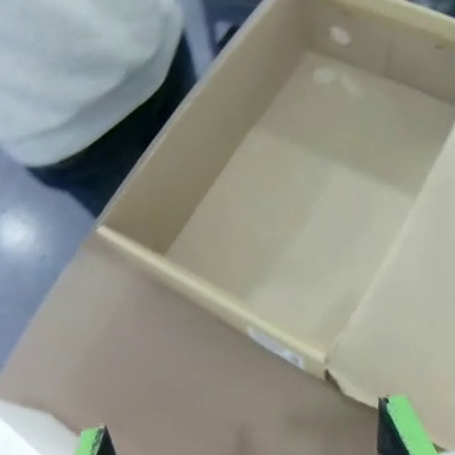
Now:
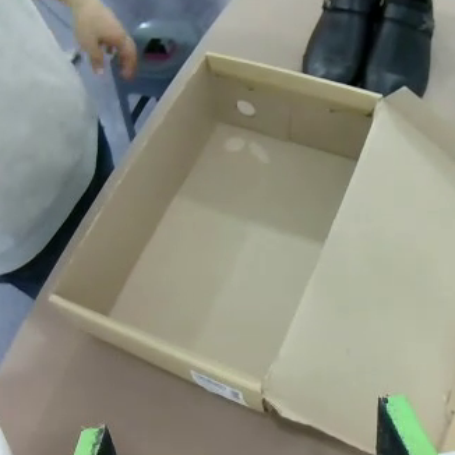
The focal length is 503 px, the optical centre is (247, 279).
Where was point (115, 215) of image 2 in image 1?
[182, 142]
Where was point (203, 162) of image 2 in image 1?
[286, 93]
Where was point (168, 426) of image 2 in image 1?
[218, 380]
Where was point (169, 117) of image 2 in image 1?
[251, 39]
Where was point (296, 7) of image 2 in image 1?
out of view
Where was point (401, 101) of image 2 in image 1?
out of view
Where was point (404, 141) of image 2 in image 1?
out of view
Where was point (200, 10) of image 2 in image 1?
out of view
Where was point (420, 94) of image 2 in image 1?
out of view
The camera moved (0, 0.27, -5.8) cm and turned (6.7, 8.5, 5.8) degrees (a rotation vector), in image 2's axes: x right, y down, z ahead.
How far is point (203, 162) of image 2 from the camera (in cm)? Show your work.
In image 1: (286, 93)
Lens distortion: too large to triangulate
Estimated depth ≈ 62.4 cm
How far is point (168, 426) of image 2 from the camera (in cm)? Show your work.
In image 1: (218, 380)
Lens distortion: too large to triangulate
Estimated depth ≈ 49.6 cm
